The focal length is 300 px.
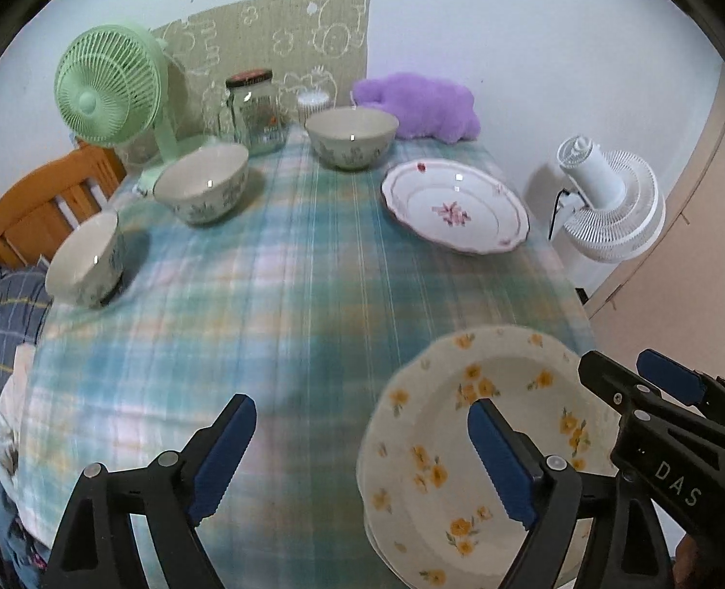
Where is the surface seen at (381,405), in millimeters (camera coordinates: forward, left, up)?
(176, -12, -69)

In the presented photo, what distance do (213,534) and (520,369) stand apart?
0.265 m

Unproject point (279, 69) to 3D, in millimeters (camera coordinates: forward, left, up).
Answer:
(407, 146, 408)

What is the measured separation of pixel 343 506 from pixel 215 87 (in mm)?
644

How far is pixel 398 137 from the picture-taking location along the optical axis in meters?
0.454

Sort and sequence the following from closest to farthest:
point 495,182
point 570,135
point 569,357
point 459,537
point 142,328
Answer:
point 459,537
point 569,357
point 142,328
point 495,182
point 570,135

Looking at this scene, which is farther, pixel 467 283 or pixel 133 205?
pixel 133 205

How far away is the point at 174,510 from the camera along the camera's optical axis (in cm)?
4.5

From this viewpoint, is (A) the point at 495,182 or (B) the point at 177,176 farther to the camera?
(A) the point at 495,182

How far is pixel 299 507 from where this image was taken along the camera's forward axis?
6.54 inches

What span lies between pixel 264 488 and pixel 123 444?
0.467 feet

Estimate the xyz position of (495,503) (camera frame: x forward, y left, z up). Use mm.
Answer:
(160, -98, -149)

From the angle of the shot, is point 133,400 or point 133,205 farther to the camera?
point 133,205

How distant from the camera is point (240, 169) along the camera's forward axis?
28.2cm

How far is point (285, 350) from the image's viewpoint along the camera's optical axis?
9.33 inches

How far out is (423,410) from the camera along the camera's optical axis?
176 millimetres

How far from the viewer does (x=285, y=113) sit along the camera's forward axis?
484mm

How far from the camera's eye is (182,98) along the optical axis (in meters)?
0.403

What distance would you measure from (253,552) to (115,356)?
229mm

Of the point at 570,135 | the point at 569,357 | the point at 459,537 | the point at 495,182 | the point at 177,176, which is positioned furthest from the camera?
the point at 570,135

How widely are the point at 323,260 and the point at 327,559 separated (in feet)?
0.860

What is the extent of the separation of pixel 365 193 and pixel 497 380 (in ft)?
0.882

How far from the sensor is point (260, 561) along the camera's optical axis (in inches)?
5.42
